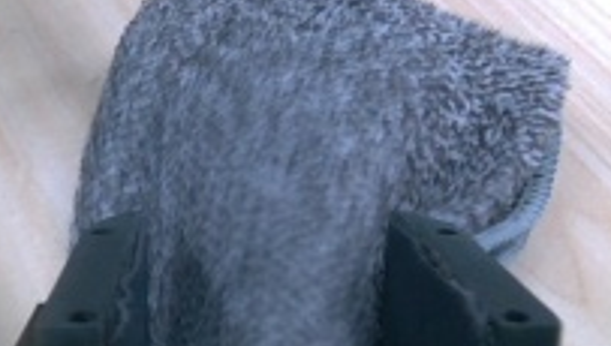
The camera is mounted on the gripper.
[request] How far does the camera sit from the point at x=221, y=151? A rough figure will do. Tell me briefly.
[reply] Looks like 105 millimetres.
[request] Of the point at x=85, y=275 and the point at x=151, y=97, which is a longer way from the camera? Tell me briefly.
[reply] Looks like the point at x=151, y=97.
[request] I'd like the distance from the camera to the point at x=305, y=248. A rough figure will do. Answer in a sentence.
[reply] The camera is 96 millimetres from the point at x=305, y=248.
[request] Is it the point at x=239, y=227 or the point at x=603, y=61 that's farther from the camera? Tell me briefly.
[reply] The point at x=603, y=61, by depth.
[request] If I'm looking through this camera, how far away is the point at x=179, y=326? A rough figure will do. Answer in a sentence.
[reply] Its depth is about 92 millimetres.
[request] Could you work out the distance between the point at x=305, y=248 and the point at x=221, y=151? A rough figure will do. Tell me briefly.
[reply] Around 21 millimetres, point to point.
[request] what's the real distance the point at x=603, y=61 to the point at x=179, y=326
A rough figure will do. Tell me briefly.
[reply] roughly 146 millimetres
